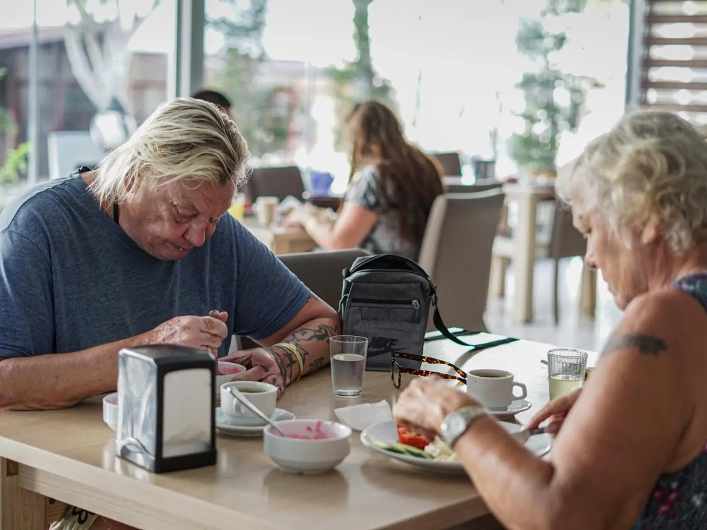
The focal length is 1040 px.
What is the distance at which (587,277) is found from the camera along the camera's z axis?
19.9ft

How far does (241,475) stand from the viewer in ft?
4.19

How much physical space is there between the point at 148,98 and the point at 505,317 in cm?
236

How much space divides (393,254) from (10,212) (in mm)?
701

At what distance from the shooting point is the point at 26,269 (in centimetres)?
164

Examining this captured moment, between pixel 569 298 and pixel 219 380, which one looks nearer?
pixel 219 380

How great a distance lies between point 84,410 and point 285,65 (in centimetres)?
528

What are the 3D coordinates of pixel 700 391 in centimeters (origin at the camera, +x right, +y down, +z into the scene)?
(38, 14, 115)

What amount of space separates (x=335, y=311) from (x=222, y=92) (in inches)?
162

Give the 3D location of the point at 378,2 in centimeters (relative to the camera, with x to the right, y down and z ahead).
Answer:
(17, -178, 704)

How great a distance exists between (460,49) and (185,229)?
19.5 feet

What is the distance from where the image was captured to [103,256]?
69.8 inches

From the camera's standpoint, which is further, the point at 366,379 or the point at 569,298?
the point at 569,298

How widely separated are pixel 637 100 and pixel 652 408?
7829mm

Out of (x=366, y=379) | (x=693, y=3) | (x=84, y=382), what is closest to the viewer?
(x=84, y=382)

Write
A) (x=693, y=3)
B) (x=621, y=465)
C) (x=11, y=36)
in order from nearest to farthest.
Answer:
(x=621, y=465) → (x=11, y=36) → (x=693, y=3)

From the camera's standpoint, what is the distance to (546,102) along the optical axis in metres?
7.85

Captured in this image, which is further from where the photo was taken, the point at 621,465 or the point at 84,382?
the point at 84,382

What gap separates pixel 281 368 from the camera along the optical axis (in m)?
1.77

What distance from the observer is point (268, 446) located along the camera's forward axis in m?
1.30

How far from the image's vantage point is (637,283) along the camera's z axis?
1280mm

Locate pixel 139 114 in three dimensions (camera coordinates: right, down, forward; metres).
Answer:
(-1.19, -0.84, 5.78)

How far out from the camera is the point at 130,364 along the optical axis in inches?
51.2
